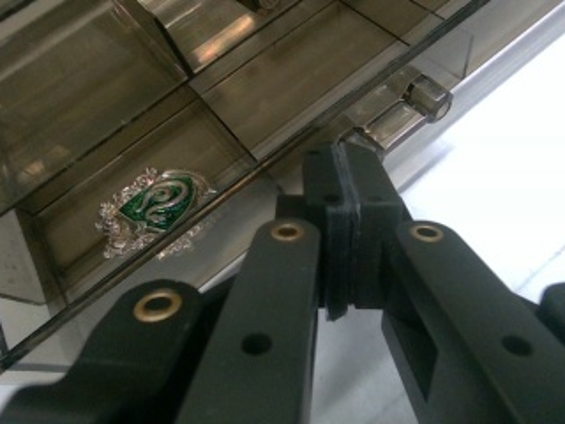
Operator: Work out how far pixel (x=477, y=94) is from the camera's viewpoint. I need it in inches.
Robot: That's 4.7 inches.
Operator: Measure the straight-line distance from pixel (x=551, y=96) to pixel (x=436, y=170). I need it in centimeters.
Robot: 4.4 centimeters
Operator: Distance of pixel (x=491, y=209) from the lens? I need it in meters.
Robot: The depth is 0.106 meters.
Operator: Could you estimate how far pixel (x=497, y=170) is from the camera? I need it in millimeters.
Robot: Looks like 110 millimeters.
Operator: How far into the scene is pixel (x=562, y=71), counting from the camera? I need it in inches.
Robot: 4.6 inches.
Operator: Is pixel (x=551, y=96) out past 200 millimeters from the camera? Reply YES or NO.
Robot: NO
